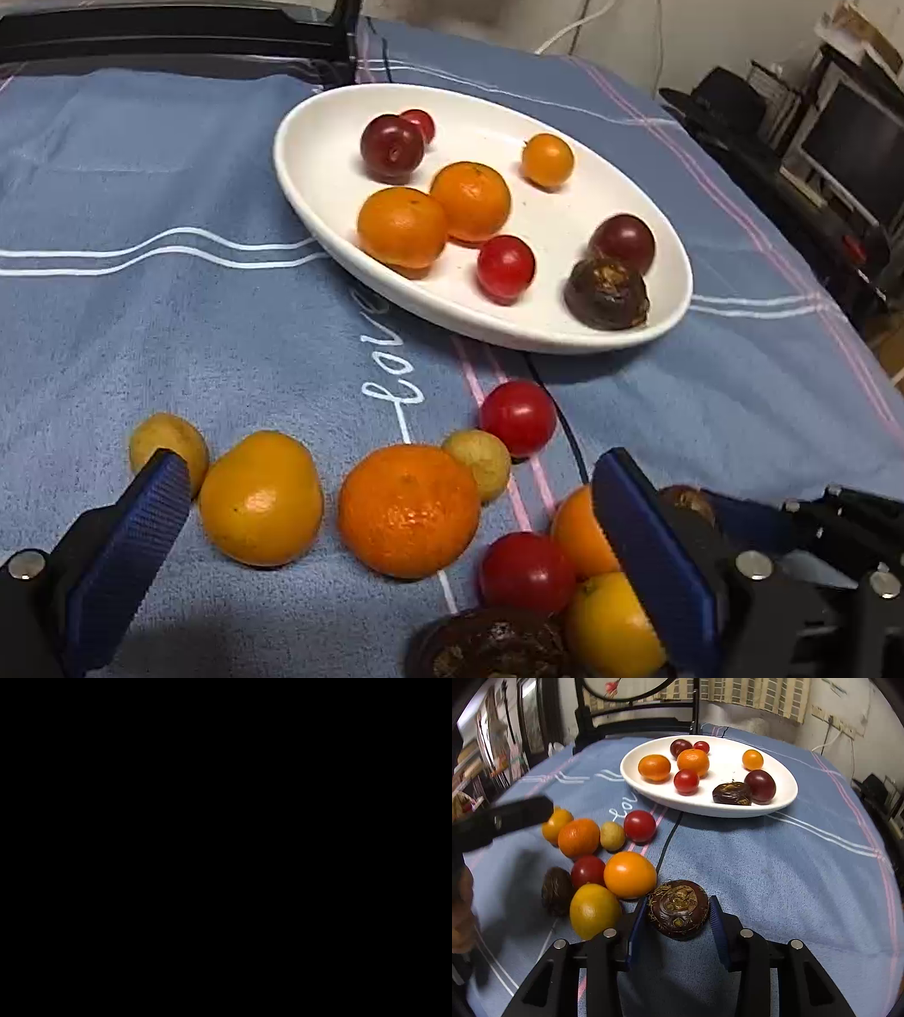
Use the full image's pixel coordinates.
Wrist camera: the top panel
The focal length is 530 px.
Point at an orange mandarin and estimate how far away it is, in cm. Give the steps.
Position in the image: (409, 510)
Edges: (337, 502), (480, 520)
Apparent size = sqrt((480 - 337)^2 + (520 - 502)^2) = 144 px
Actual size ≈ 4.3 cm
Depth = focal length * actual size / apparent size = 530 * 4.3 / 144 = 15.8 cm
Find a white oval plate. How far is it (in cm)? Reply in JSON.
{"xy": [329, 195], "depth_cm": 28.6}
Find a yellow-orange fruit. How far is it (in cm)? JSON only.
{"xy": [260, 499], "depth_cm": 13.7}
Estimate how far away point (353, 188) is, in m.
0.301
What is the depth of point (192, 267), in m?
0.229
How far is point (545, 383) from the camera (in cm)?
23.6
